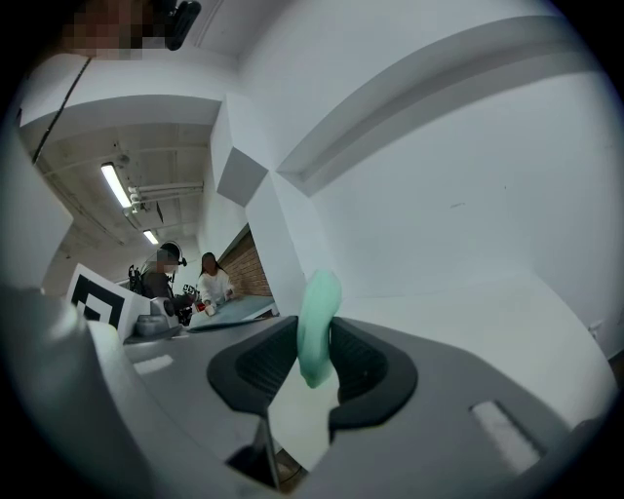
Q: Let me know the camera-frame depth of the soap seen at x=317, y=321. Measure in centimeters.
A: 9.5 centimeters.
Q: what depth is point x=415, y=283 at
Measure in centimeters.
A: 48.4 centimeters.
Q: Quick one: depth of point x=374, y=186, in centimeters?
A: 51.8 centimeters.
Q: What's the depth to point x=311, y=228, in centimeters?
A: 71.0 centimeters.
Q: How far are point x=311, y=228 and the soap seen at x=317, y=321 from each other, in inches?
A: 24.8 inches.
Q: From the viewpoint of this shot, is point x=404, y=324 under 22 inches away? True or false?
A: True.
